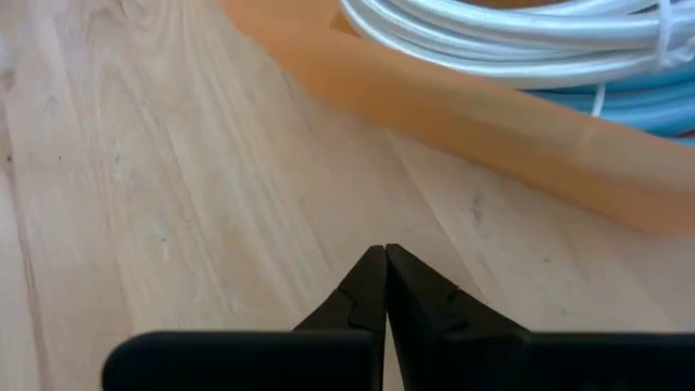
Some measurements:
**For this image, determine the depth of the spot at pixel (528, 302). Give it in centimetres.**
12.0

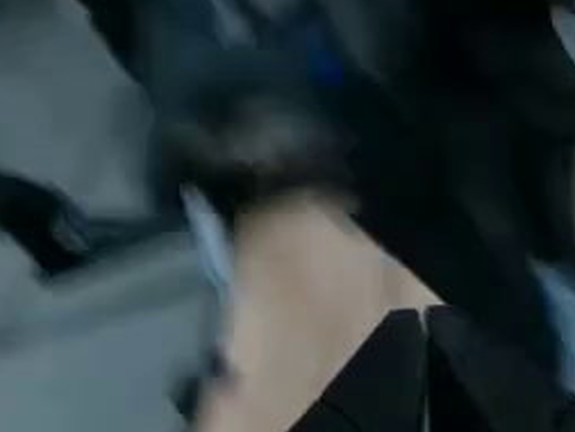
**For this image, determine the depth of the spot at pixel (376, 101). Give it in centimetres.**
18.4

